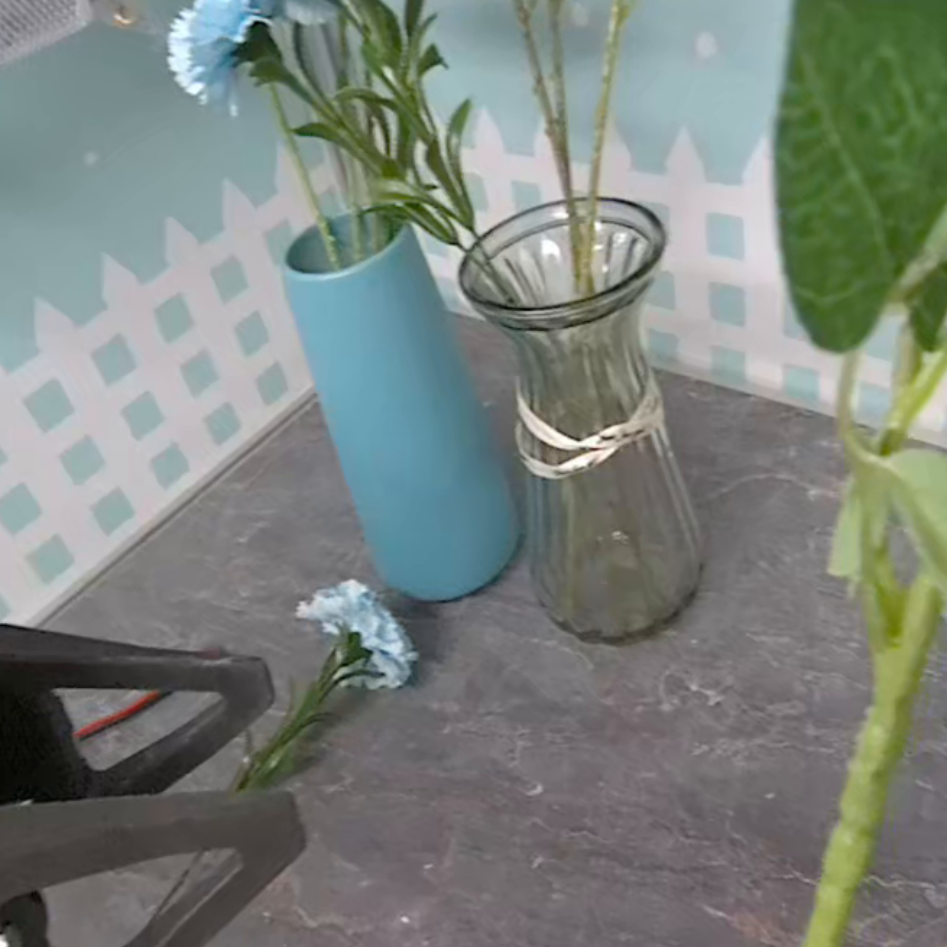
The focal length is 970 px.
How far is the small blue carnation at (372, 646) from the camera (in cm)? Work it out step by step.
Physical size ≈ 7.0 cm
Opposite edges: (323, 590), (404, 682)
Size in the image = √((404 − 323)² + (682 − 590)²) = 123 px
Depth = focal length × physical size ÷ size in the image = 970 × 7.0 ÷ 123 = 55.2 cm
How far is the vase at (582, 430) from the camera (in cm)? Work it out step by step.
Physical size ≈ 22.6 cm
Opposite edges: (556, 201), (607, 639)
Size in the image = √((607 − 556)² + (639 − 201)²) = 441 px
Depth = focal length × physical size ÷ size in the image = 970 × 22.6 ÷ 441 = 49.7 cm
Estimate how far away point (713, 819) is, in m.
0.489
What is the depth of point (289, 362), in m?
0.903
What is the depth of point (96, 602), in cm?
70.1
